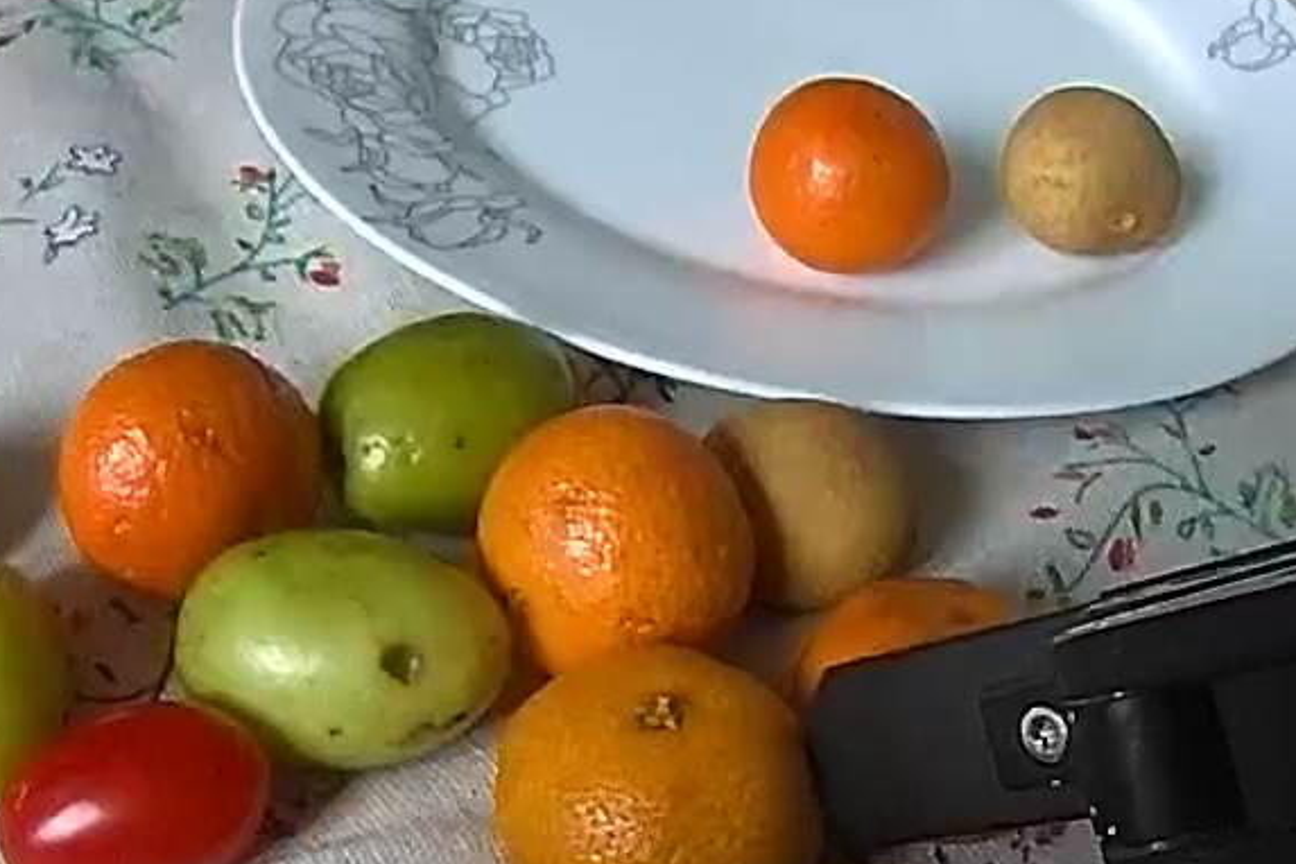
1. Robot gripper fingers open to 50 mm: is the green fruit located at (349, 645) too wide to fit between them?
no
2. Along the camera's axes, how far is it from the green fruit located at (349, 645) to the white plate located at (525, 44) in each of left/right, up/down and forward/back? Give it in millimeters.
right 12, up 106, forward 107
